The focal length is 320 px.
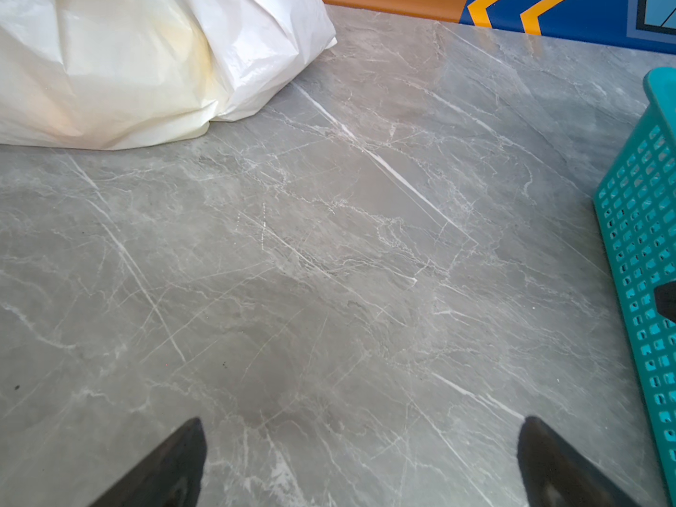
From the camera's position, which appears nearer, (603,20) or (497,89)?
(497,89)

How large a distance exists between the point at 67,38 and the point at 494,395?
0.34 m

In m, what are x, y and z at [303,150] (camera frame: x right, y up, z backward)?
(-0.031, 0.089, -0.303)

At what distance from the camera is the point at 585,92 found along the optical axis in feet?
1.27

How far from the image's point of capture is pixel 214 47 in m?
0.25

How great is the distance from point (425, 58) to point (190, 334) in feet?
1.23

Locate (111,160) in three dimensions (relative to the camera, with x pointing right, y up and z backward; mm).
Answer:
(-184, 72, -281)

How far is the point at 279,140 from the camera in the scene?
0.31m

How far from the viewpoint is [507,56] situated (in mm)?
404

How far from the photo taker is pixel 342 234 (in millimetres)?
267

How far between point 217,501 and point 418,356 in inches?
5.68

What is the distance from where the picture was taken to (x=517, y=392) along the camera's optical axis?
222 millimetres

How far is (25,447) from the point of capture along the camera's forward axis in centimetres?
19.3

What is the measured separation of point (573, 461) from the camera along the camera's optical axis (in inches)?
2.68

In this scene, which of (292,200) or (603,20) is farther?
(603,20)

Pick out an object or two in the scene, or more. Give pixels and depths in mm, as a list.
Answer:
- fruit (195, 54): 250 mm

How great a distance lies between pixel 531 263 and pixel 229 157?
0.28 metres

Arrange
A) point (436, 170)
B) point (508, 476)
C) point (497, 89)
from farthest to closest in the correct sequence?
point (497, 89)
point (436, 170)
point (508, 476)
